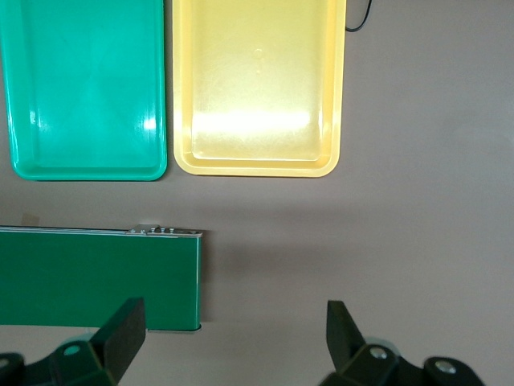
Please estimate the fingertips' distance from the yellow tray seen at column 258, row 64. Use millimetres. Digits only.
435

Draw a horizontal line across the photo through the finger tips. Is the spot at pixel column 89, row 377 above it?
no

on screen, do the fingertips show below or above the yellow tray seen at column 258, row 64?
below

